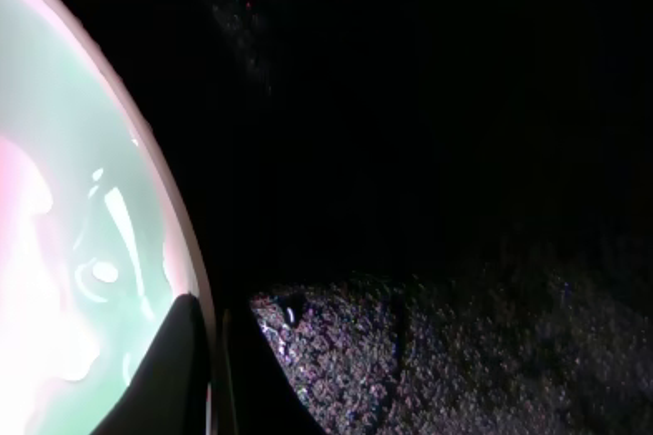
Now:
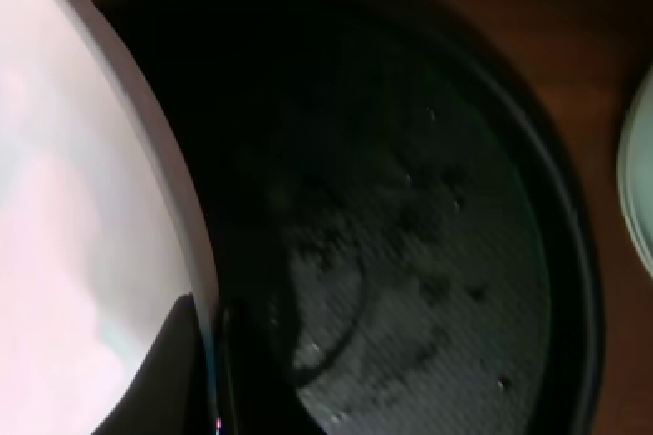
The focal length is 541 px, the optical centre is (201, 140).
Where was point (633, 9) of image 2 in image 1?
out of view
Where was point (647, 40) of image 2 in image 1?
out of view
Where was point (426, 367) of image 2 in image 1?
out of view
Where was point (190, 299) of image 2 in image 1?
on the gripper
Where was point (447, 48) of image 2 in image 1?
out of view
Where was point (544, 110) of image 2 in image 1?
out of view
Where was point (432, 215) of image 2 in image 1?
[632, 242]
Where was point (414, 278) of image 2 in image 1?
[513, 394]
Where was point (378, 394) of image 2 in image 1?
out of view
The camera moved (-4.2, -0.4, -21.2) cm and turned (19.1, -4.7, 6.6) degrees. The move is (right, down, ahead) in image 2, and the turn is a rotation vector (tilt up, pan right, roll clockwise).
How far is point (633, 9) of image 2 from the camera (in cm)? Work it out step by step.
Match in image 1: out of view, so can't triangulate
Depth ≈ 26.6 cm
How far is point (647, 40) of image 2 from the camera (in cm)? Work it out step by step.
Match in image 1: out of view, so can't triangulate
Depth ≈ 26.3 cm
